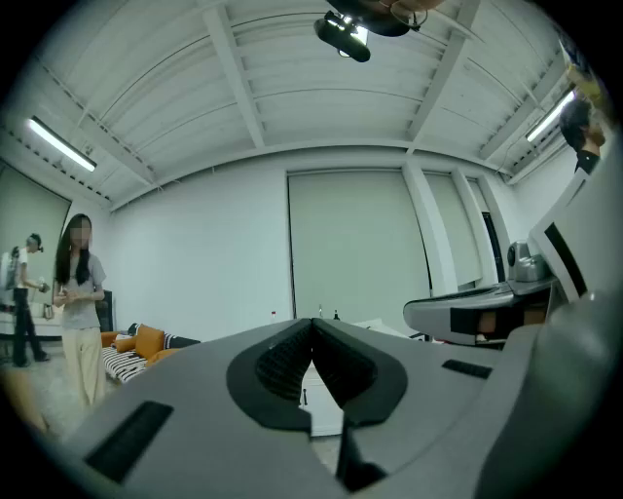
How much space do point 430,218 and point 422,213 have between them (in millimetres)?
132

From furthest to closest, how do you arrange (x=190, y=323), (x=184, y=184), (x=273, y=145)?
(x=184, y=184) > (x=273, y=145) > (x=190, y=323)

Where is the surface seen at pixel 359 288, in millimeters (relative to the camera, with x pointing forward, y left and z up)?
(1478, -516, -427)

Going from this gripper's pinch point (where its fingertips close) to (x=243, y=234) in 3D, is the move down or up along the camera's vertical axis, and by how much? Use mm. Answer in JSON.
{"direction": "up", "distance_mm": 211}

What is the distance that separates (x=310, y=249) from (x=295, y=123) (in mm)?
1512

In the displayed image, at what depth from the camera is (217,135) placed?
137.3 cm

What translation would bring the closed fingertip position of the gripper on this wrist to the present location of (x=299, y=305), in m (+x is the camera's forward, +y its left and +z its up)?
(1.329, 0.124, -0.528)

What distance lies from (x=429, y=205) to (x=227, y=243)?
255.2 cm

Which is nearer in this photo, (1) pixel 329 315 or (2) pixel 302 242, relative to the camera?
(1) pixel 329 315

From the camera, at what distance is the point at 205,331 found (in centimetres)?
122.8

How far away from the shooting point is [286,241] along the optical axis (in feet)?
4.91

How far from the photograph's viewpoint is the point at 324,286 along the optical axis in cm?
149.7

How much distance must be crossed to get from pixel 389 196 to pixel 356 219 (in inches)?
26.20

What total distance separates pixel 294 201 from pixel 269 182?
0.41m

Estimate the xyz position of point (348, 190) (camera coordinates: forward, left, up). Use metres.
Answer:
(1.881, -0.504, 0.786)

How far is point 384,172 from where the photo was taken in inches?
78.52

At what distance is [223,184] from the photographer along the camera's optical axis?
1817 millimetres

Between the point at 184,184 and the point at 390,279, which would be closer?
the point at 390,279

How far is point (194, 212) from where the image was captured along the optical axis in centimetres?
170.3

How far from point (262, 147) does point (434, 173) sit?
104.95 inches

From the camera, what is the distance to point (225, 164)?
1.75 meters

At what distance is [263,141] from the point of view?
1.45 metres

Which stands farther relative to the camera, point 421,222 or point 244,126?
point 421,222

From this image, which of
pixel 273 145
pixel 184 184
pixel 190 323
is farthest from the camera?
pixel 184 184

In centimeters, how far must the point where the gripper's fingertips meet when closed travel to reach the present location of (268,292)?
134.1

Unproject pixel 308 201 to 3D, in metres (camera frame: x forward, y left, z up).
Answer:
(1.836, 0.034, 0.609)

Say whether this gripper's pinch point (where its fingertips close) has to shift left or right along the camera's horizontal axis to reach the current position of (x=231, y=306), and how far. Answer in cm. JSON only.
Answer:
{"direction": "left", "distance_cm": 80.0}
